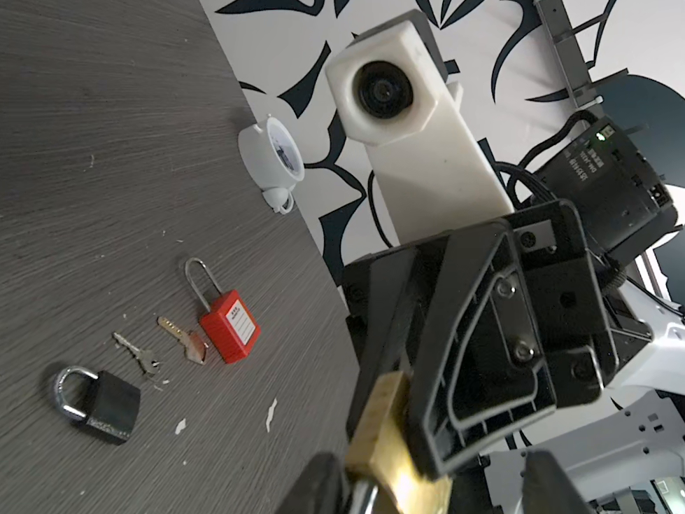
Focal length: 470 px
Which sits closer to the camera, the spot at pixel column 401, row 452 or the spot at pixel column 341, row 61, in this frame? spot at pixel column 401, row 452
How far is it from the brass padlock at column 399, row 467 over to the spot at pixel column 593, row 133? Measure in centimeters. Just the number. 19.3
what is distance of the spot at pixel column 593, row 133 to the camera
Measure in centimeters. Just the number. 21.9
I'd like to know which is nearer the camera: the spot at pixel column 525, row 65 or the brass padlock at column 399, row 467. brass padlock at column 399, row 467
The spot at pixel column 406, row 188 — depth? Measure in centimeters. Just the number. 18.3
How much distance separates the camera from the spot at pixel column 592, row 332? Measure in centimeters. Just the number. 16.0
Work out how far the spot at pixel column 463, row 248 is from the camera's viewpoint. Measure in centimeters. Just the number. 15.7
